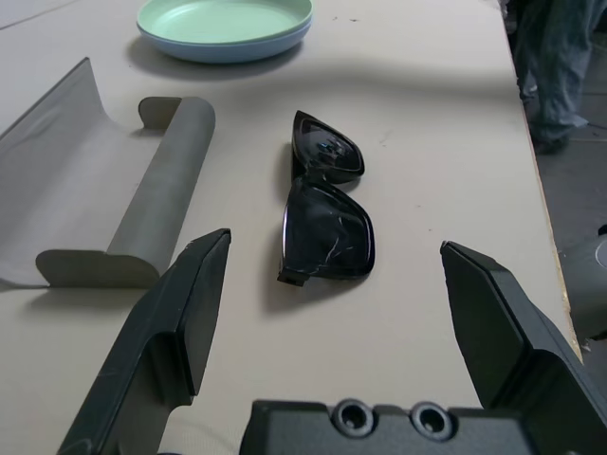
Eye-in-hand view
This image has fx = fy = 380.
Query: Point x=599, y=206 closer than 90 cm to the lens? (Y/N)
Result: N
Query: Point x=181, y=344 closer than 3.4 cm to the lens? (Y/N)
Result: N
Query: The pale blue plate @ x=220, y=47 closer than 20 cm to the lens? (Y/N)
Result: N
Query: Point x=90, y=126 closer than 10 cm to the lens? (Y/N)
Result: N
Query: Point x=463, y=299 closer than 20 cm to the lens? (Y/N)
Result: Y
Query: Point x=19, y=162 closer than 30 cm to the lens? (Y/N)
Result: Y
